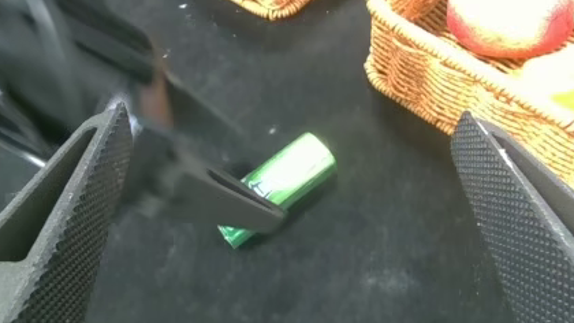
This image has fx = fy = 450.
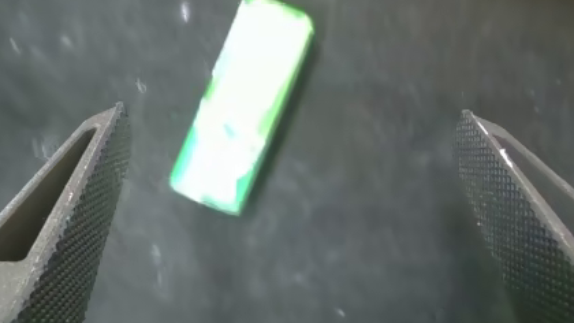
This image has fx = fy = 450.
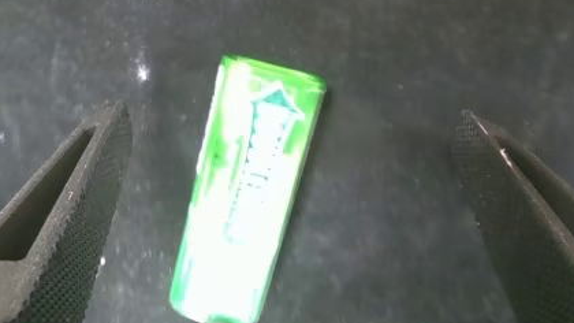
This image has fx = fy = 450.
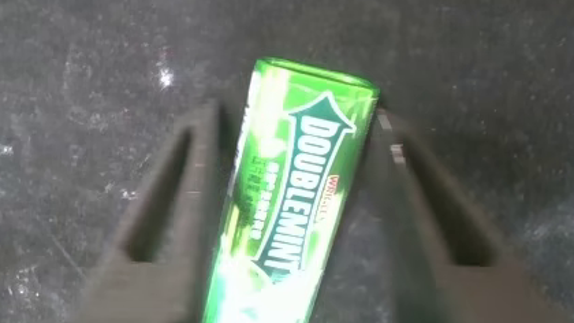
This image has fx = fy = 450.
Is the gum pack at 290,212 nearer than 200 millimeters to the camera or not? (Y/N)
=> Y
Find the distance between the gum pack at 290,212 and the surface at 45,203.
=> 74 millimeters
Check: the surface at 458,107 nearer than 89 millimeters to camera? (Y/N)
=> N
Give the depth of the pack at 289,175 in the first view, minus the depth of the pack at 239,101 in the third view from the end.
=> 99 millimeters
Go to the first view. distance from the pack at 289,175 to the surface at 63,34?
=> 152 millimeters
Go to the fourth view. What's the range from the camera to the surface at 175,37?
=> 114 millimeters
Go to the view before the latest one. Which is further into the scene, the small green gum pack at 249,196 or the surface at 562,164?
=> the surface at 562,164
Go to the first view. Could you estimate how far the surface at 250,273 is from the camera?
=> 264 millimeters
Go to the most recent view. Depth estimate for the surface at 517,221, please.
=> 137 millimeters
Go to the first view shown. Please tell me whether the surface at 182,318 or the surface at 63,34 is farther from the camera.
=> the surface at 182,318
